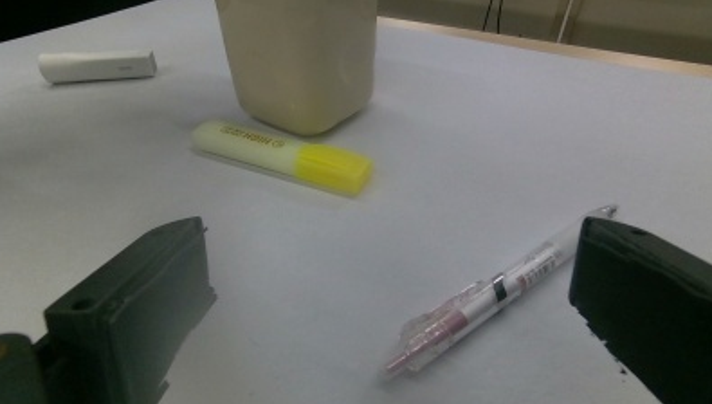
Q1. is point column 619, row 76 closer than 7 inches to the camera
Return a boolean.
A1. false

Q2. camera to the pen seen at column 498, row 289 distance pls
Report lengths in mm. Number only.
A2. 158

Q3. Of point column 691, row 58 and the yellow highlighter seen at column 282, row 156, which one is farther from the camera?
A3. point column 691, row 58

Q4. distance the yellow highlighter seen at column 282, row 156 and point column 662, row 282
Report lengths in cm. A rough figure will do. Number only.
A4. 19

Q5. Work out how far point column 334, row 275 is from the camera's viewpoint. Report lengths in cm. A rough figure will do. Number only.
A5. 18

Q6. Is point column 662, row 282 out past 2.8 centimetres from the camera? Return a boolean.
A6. true

